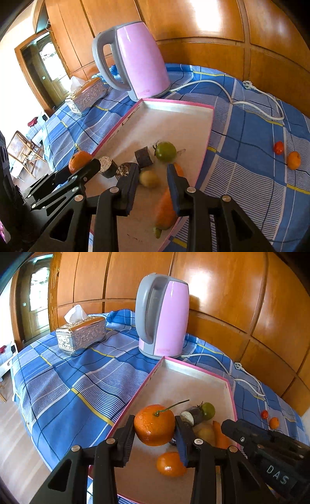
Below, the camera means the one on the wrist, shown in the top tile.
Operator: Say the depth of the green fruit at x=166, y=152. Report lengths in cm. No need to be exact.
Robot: ~18 centimetres.
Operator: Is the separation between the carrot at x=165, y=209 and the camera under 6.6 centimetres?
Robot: Nope.
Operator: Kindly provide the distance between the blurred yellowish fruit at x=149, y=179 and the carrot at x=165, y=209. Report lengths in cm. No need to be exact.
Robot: ~5 centimetres.
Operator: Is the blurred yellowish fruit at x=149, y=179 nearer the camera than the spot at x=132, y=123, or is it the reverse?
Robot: The blurred yellowish fruit at x=149, y=179.
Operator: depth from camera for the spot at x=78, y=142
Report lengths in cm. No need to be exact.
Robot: ~29 centimetres.
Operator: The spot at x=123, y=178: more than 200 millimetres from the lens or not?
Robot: Nope.
